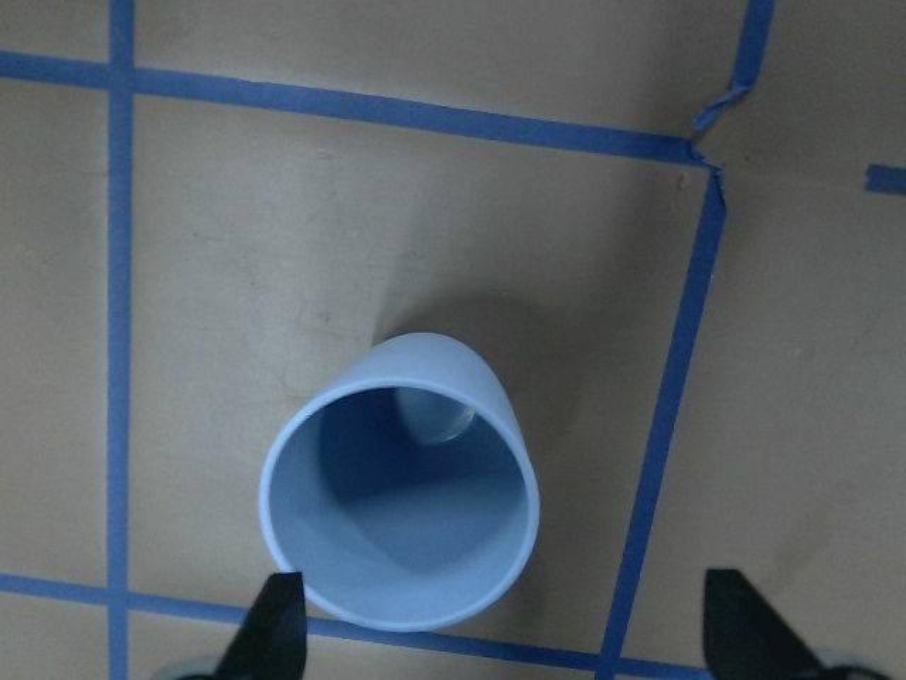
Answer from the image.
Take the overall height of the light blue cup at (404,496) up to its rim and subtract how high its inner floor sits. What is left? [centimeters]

10

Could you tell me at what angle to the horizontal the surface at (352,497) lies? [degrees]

83

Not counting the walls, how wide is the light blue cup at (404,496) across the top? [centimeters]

7

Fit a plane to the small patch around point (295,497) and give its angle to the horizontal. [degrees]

87

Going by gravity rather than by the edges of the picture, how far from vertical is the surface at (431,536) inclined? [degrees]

6

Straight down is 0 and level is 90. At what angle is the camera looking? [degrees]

15

